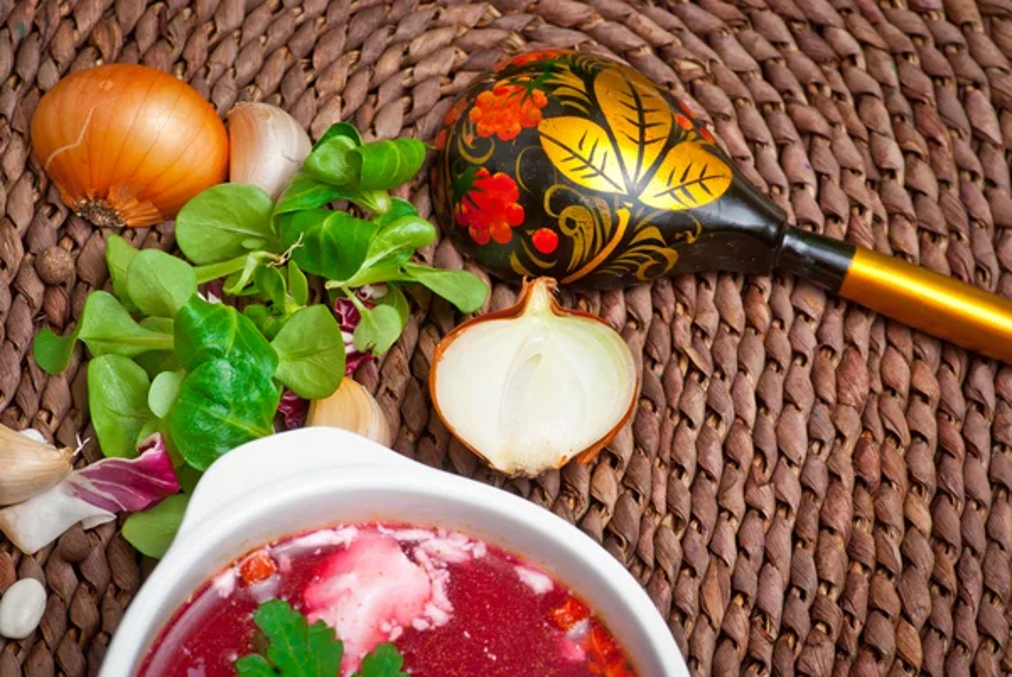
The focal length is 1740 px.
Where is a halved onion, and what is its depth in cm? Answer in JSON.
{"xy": [533, 384], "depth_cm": 54.8}
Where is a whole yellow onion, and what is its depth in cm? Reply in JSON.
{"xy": [129, 144], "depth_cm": 54.3}
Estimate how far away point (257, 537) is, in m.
0.50
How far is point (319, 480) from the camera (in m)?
0.49
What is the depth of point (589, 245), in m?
0.56
